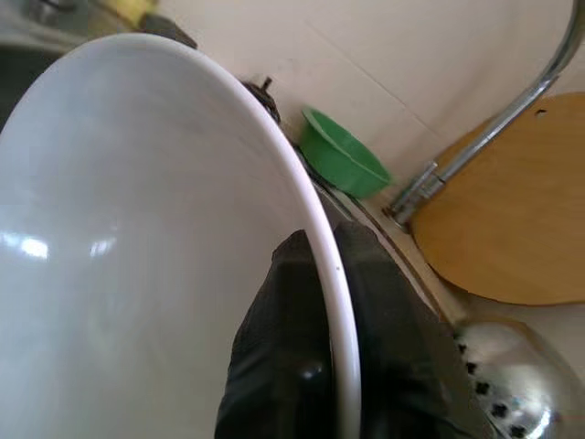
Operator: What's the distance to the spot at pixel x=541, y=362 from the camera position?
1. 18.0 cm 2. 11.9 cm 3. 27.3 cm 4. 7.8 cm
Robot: 3
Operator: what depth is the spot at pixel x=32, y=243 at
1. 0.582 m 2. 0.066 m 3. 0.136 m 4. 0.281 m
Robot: 3
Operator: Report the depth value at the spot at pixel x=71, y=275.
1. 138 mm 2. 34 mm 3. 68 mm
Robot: 1
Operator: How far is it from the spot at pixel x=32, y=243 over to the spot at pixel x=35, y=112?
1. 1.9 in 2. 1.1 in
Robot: 1
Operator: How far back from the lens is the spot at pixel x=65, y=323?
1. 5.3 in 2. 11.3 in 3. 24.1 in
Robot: 1
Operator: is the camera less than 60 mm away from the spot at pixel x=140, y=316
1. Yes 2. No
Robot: 2
